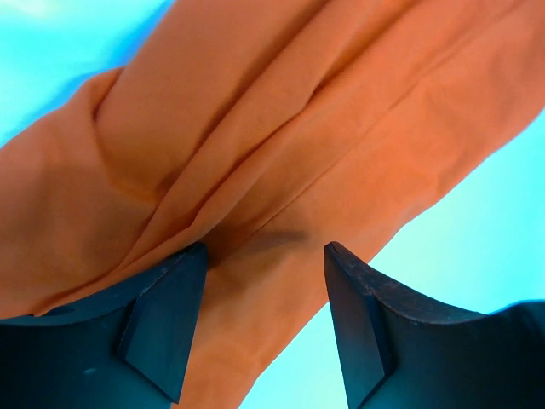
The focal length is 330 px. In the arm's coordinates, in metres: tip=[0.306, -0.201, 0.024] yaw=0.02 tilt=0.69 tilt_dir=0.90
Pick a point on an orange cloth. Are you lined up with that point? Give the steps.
Orange cloth: at (271, 129)
Spot straight below the gripper: (259, 243)
Error right in the picture: about 0.006 m
Error up in the picture: about 0.051 m
Picture right, in the arm's axes = (cos(yaw), sin(yaw)) = (cos(0.02), sin(0.02)) = (1.000, 0.020)
Picture up, in the arm's axes = (-sin(yaw), cos(yaw)) = (-0.020, 1.000)
Move = error right * picture right + error up * picture up = 0.006 * (1.000, 0.020) + 0.051 * (-0.020, 1.000) = (0.005, 0.051) m
Goal = tip + move = (0.306, -0.201) + (0.005, 0.051) = (0.311, -0.150) m
Distance to move = sqrt(0.005^2 + 0.051^2) = 0.051 m
Lined up (within 0.02 m)? 0.051 >= 0.02, so no
